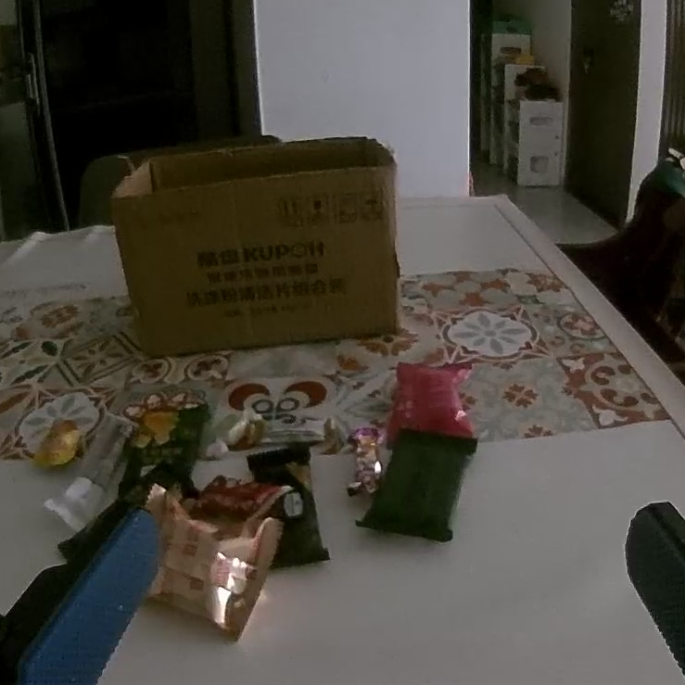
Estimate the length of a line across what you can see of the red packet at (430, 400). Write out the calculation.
Physical size ≈ 4.6 cm
Edges: (393, 403), (462, 399)
Size in pixels = sqrt((462 - 393)^2 + (403 - 399)^2) = 69 px
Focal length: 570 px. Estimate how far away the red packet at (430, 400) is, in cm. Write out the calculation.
Distance from the camera = focal length * physical size / size in pixels = 570 * 4.6 / 69 = 38.0 cm
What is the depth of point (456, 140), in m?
1.573
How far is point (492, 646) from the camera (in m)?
0.239
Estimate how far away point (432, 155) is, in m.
1.587
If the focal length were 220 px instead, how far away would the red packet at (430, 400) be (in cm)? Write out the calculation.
Distance from the camera = focal length * physical size / size in pixels = 220 * 4.6 / 69 = 14.7 cm
